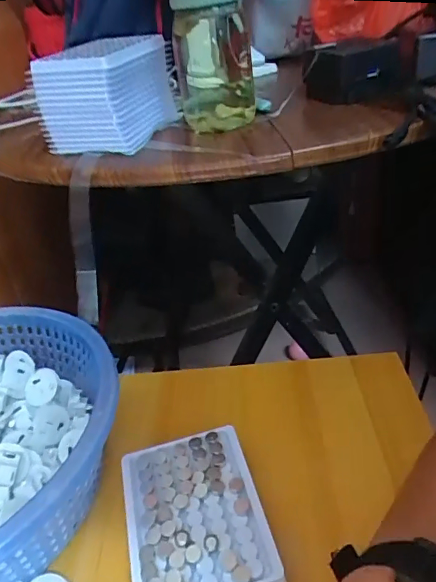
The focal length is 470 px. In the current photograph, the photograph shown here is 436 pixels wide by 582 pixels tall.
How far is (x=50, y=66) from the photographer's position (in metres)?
0.42

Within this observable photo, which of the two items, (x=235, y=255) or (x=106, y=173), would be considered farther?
(x=235, y=255)

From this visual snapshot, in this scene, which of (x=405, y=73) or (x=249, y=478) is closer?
(x=249, y=478)

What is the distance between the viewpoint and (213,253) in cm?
120.3

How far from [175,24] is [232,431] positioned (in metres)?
0.37

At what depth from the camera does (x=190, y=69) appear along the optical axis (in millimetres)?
562

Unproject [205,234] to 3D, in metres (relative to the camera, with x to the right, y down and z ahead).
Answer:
(-0.031, -0.137, 1.127)

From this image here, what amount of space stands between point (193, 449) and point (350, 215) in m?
0.50

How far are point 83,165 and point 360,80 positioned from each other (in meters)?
0.30

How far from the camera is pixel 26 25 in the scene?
92.9 centimetres

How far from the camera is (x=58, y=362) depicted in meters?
0.46

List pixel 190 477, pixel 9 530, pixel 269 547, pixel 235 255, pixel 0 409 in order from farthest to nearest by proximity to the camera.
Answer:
pixel 235 255 → pixel 0 409 → pixel 190 477 → pixel 269 547 → pixel 9 530

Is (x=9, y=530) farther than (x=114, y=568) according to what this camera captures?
No

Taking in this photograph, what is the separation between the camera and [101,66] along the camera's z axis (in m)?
0.40

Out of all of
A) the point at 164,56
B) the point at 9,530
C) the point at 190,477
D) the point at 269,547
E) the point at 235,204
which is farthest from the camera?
the point at 235,204

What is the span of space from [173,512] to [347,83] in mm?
444

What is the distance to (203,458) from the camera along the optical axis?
0.38 metres

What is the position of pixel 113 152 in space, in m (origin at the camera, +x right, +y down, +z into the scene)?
(-0.102, -0.135, 0.454)

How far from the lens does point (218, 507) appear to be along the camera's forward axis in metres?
0.35

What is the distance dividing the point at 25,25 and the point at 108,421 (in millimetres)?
917

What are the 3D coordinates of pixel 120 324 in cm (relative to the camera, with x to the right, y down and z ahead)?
(-26.5, 9.1, 126.7)

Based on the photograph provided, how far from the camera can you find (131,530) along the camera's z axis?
0.34 m

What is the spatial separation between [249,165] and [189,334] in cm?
93.3
